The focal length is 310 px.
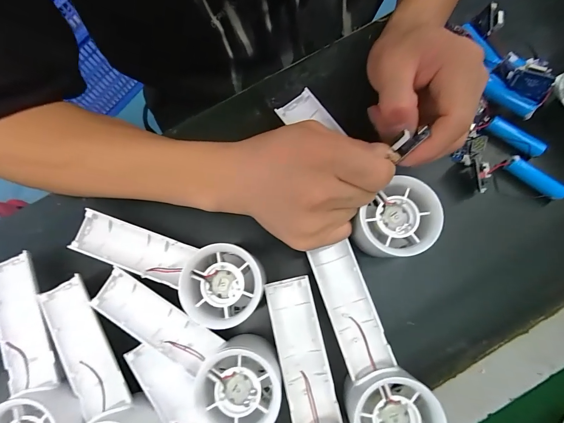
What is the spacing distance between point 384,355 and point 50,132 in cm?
29.8

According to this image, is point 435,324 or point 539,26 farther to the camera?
point 539,26

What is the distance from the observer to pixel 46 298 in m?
0.24

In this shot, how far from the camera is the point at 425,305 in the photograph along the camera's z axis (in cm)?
27.6

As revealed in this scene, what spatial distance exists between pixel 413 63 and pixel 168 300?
239mm

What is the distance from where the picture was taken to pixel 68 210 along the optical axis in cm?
28.1

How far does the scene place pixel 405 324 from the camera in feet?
0.88

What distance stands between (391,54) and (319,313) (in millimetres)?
186

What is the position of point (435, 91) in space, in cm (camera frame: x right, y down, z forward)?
(9.7, -7.7, 19.6)

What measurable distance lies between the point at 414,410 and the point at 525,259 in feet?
0.56

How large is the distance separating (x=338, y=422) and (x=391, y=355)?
5.9 centimetres

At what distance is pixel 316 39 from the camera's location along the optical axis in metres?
0.36

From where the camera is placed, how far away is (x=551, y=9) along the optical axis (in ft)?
0.98

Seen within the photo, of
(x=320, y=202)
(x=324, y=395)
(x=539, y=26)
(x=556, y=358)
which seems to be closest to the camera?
(x=320, y=202)

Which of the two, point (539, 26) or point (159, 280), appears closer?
point (159, 280)

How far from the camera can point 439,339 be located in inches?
10.24

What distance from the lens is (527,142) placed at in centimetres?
26.0

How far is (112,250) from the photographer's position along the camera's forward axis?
9.82 inches

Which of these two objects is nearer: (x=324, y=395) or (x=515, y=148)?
(x=324, y=395)

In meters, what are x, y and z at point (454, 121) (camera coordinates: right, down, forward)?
(0.107, -0.055, 0.190)

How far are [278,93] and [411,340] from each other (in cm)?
25.1

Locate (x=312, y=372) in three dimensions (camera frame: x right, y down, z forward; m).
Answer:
(0.023, 0.119, 0.228)

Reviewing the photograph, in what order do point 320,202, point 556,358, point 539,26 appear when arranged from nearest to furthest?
point 320,202, point 556,358, point 539,26
